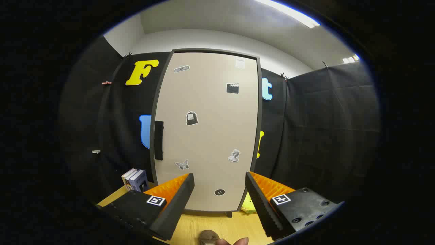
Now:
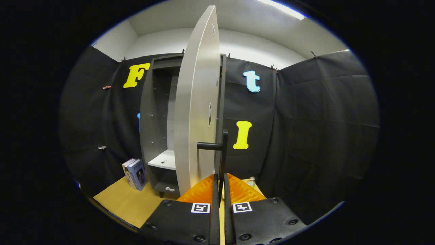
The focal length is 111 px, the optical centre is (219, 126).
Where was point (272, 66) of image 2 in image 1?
[282, 74]
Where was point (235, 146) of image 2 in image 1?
hidden
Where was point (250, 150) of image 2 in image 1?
[260, 159]
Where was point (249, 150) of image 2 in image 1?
[259, 159]
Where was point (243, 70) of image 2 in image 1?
hidden
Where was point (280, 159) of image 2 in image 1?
[289, 167]
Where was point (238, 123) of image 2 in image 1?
hidden
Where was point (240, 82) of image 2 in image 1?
hidden
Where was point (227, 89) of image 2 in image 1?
hidden
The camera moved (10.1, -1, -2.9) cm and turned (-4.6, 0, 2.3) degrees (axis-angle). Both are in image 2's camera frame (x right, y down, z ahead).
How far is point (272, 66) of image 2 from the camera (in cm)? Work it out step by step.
Same point in image 1: (282, 74)
Lens distortion: too large to triangulate
Estimated depth ~ 92.9 cm
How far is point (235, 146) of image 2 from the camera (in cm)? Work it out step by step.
Same point in image 1: hidden, so can't triangulate
Estimated depth ~ 97.4 cm
